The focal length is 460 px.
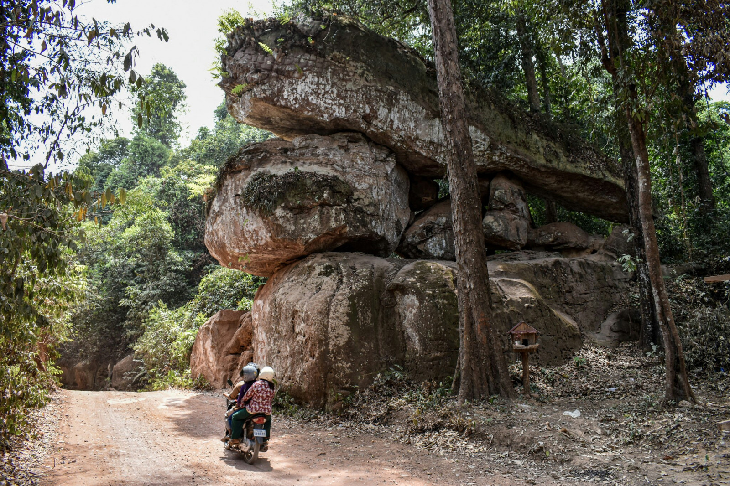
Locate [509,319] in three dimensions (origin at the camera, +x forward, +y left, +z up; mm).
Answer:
(9898, -3106, -1654)

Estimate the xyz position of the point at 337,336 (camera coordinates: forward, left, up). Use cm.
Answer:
(909, 55, -184)

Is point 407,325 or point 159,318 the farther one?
point 159,318

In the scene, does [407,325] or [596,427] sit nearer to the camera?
[596,427]

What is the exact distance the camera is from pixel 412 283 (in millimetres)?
9656

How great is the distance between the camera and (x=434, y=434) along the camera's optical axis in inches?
276

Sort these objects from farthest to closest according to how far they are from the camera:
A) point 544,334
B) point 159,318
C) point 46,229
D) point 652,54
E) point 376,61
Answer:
point 159,318 > point 376,61 > point 544,334 > point 652,54 > point 46,229

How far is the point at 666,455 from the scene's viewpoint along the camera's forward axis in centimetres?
554

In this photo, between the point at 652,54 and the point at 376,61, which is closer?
the point at 652,54

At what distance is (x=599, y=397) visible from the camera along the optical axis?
8.12 meters

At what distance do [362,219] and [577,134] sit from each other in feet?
24.9

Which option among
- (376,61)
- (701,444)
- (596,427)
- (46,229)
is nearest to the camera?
(46,229)

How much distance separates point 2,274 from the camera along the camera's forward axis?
188 inches

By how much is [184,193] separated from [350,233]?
52.1 feet

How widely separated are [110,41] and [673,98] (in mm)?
8518

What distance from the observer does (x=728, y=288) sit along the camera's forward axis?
9.77 metres

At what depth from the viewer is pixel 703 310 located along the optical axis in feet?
31.4

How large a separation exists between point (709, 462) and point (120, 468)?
691cm

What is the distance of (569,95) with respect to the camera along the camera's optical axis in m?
16.3

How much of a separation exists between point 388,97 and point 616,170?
731 cm

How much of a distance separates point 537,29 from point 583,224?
6.72 meters

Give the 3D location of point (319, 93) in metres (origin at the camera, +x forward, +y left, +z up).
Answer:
(11.55, 1.15, 3.75)

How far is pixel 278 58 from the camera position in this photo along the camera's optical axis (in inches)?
454
